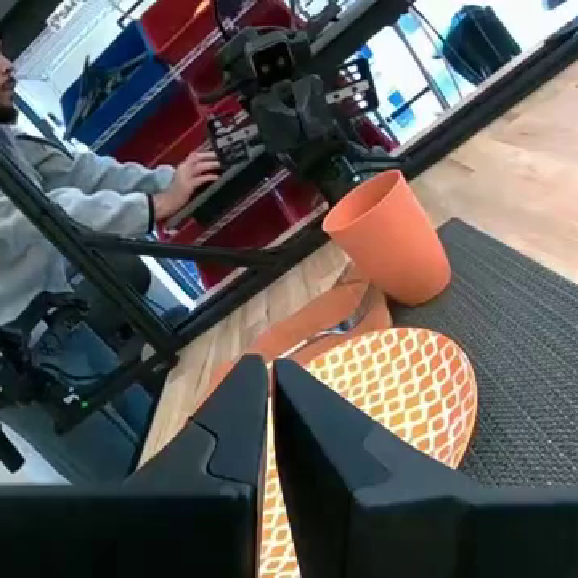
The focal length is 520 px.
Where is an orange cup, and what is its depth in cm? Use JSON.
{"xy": [378, 225], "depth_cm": 42.3}
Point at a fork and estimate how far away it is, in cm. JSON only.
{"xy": [371, 291], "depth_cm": 50.5}
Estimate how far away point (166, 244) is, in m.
0.793
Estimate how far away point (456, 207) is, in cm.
55.2
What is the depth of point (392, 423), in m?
0.355
